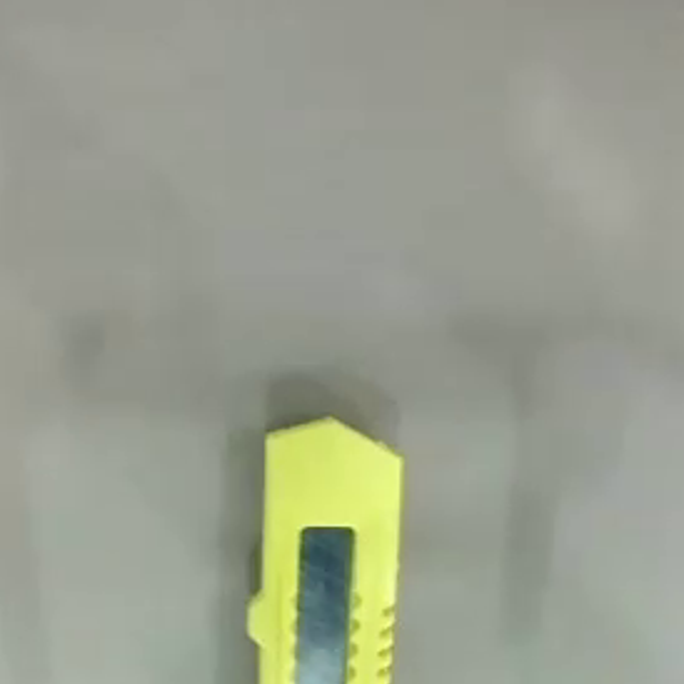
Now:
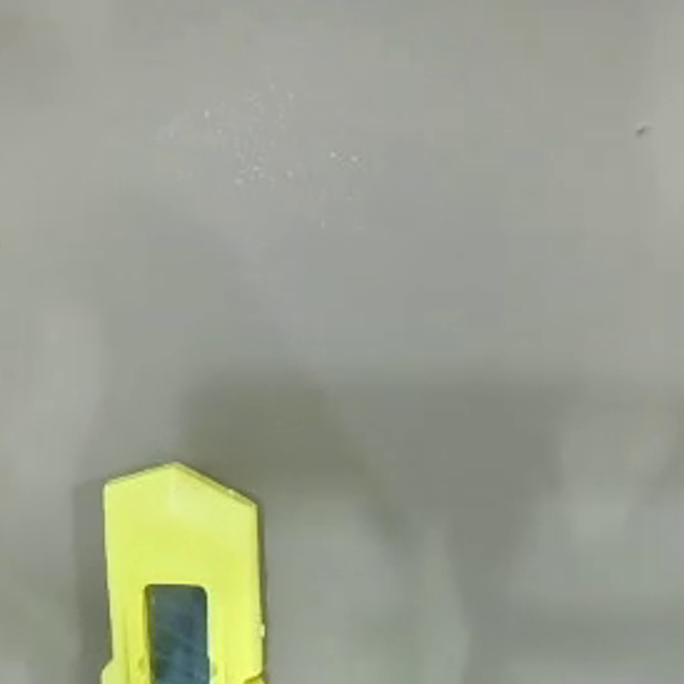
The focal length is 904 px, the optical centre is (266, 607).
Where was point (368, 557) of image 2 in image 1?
[482, 501]
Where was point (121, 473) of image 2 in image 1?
[279, 426]
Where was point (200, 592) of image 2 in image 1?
[350, 533]
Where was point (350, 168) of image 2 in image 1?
[488, 171]
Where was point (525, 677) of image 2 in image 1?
[599, 600]
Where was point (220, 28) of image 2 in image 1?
[382, 35]
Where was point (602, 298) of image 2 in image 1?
[677, 291]
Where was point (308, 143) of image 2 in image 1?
[454, 146]
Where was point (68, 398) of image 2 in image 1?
[228, 357]
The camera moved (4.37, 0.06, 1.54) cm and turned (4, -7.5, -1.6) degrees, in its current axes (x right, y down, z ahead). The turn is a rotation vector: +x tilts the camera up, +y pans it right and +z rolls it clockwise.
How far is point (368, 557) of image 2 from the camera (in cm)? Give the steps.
Same point in image 1: (482, 501)
Lens distortion: small
Without the rotation = (482, 501) rotated by (-4, 7.5, 1.6) degrees = (612, 570)
Disparity in x = 612 - 368 = 244 px
Pixels from centre = 612 - 266 = 346 px
Depth = (focal length × move right - pixels from centre × move ahead) / disparity = (904 × 4.37 - 346 × 1.54) / 244 = (3950.48 - 532.84) / 244 = 3417.64 / 244 = 14.0 cm
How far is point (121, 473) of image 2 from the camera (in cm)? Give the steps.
Same point in image 1: (279, 426)
Lens distortion: small
Without the rotation = (279, 426) rotated by (-4, 7.5, 1.6) degrees = (402, 491)
Disparity in x = 402 - 121 = 281 px
Pixels from centre = 402 - 266 = 136 px
Depth = (focal length × move right - pixels from centre × move ahead) / disparity = (904 × 4.37 - 136 × 1.54) / 281 = (3950.48 - 209.44) / 281 = 3741.04 / 281 = 13.3 cm
